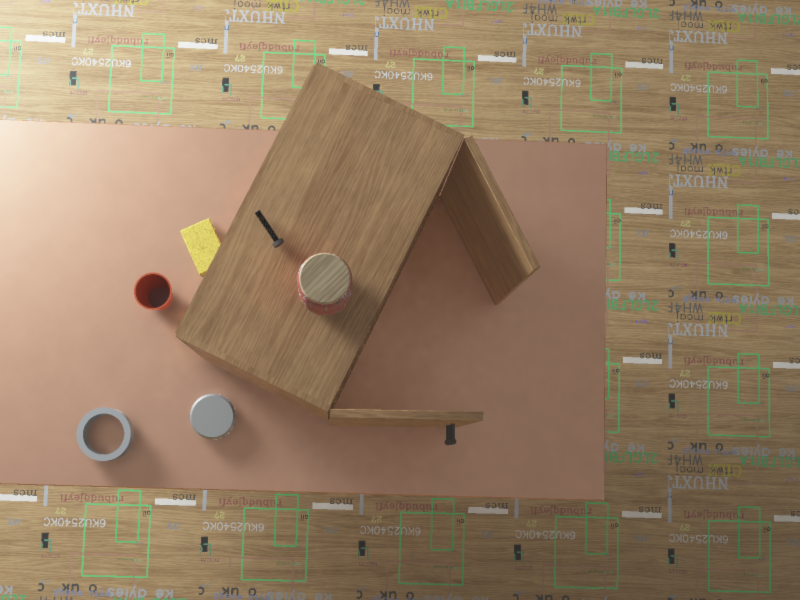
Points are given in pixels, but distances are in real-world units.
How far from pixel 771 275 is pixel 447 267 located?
3.521 ft

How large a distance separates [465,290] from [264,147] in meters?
0.480

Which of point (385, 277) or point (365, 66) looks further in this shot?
point (365, 66)

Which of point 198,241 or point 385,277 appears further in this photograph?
point 198,241

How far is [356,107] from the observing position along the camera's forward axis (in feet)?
6.824

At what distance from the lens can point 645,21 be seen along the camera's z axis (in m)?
3.288

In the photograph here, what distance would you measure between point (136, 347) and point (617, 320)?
1250 mm

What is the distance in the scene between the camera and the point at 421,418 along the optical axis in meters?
2.026

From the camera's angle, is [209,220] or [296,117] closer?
[296,117]

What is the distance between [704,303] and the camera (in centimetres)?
320.9

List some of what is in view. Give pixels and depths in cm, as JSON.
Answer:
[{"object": "bolt", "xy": [269, 230], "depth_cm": 203.5}, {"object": "cup", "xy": [153, 291], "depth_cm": 249.9}]

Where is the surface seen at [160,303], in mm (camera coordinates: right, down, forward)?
(-457, 7, 2497)

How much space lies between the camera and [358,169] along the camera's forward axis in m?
2.068

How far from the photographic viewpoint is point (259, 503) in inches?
121.75

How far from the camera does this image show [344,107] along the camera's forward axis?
2079mm

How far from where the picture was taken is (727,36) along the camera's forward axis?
329.5 centimetres

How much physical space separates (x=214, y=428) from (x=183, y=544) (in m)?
0.730

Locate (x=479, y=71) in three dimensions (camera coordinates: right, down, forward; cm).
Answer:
(19.7, -56.8, 324.9)
